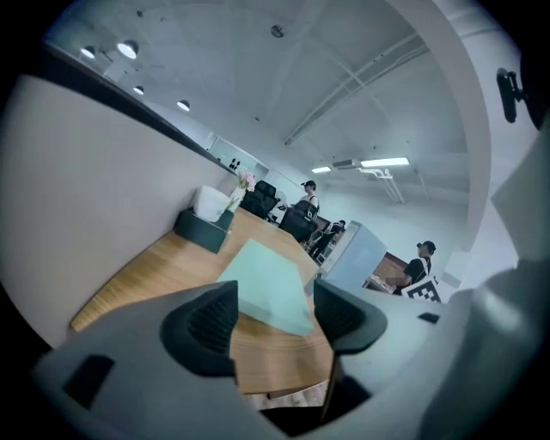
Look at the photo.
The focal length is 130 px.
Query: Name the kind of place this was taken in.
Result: An indoor office-like room
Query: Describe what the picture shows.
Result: A fisheye view past a gripper's two black fingers shows a wooden table with a flat pale green item on it, with people in dark caps and office chairs farther back in a white-walled room.
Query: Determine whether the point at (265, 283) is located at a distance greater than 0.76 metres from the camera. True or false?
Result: false
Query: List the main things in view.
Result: A wooden table with a flat pale green item, a dark box holding something white, pink flowers, black office chairs, a partition, ceiling lights, several people in dark caps, and two black gripper fingers.
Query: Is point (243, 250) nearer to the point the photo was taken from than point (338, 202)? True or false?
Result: true
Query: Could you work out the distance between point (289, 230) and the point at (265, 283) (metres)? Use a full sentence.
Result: Point (289, 230) and the point at (265, 283) sit about 1.33 metres from each other.
